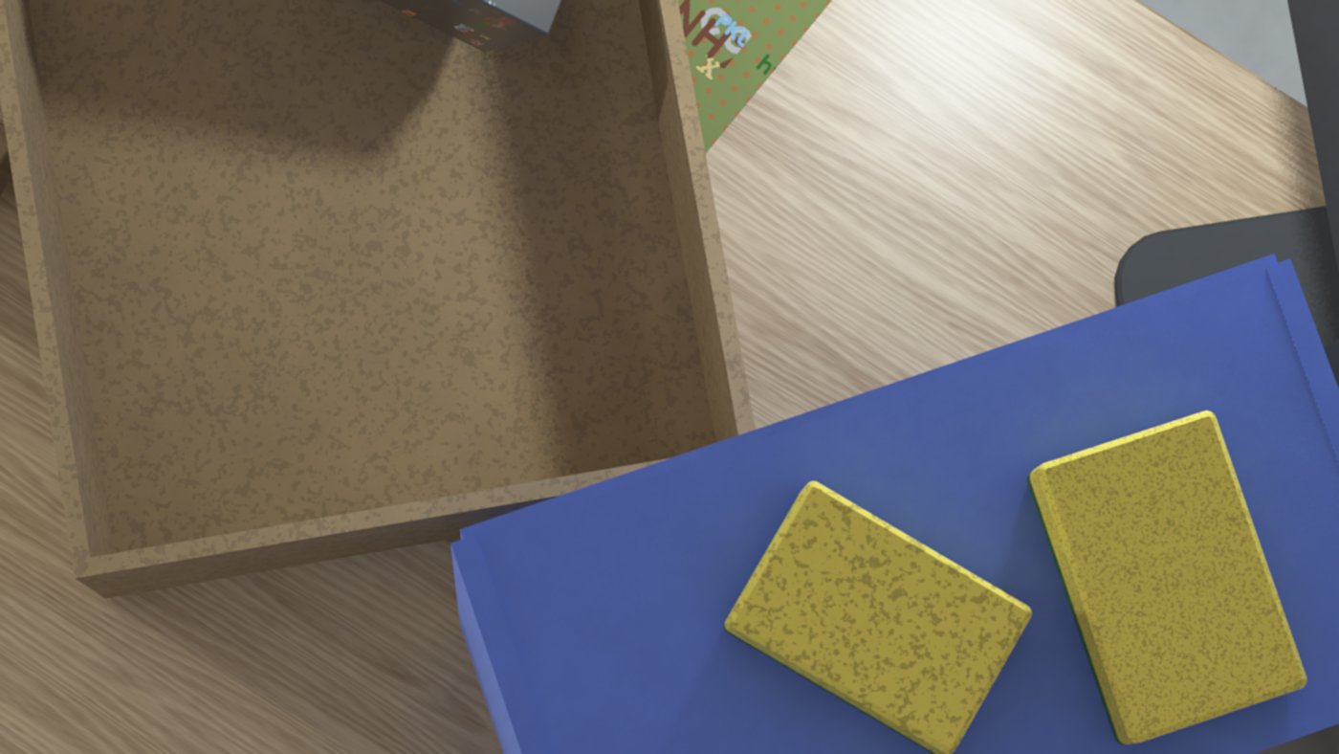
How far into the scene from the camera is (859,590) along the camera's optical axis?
1.13 meters

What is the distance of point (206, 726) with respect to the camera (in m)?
1.58

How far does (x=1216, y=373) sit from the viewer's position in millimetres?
1179

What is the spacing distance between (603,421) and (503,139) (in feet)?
0.47

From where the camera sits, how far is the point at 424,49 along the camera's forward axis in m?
1.62

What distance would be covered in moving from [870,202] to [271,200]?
11.20 inches

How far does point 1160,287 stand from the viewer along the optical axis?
161.9 cm

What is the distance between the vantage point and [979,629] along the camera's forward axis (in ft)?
3.72

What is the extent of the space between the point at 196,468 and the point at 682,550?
1.586ft

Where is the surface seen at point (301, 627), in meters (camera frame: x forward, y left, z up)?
(1.586, 0.171, -0.116)

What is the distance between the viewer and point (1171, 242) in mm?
1622

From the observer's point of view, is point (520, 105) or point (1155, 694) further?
point (520, 105)

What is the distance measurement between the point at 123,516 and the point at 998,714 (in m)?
0.56

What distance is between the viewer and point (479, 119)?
161.8 centimetres

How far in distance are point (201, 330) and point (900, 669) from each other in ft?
1.86

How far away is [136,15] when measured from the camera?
1.62m

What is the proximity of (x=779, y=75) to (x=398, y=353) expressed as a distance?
227 mm

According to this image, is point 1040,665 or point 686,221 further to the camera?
point 686,221

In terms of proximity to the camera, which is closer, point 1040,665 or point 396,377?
point 1040,665

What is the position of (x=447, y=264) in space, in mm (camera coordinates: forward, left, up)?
(1608, 105, 53)

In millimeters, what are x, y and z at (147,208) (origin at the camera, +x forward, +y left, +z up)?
(1604, 245, 79)
